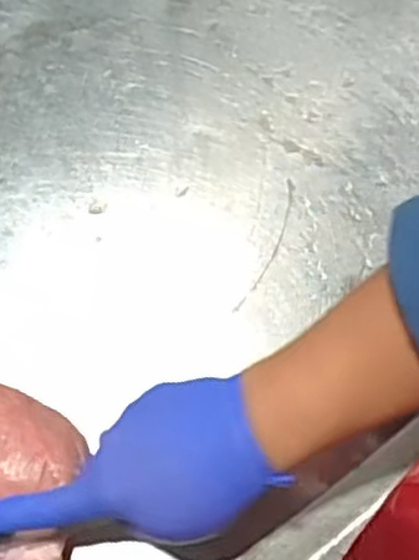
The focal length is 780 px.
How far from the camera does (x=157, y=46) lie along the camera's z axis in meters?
0.65

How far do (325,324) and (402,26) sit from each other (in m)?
0.36

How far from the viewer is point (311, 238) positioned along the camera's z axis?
0.60 meters

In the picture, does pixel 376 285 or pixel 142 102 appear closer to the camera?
pixel 376 285

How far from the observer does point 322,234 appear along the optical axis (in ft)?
1.96

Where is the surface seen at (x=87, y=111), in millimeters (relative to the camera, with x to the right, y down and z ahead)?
(-100, -139, 627)

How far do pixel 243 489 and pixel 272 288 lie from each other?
7.89 inches

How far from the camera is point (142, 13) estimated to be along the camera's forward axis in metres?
0.66

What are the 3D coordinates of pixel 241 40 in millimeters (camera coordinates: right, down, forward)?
(27, -203, 651)

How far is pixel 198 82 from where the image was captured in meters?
0.64

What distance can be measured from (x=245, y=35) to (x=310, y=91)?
75mm

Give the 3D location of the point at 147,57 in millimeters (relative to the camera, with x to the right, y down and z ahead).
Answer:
(-53, -188, 645)

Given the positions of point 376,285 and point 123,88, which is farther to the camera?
point 123,88

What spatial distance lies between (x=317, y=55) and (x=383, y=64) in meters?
0.06

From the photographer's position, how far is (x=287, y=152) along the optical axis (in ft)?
2.04

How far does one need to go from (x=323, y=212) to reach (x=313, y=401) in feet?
0.79

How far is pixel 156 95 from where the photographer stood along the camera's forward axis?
63.4 cm

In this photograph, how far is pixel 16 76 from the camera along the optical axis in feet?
2.08

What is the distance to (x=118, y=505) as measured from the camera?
433 mm

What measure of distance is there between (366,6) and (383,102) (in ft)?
0.31
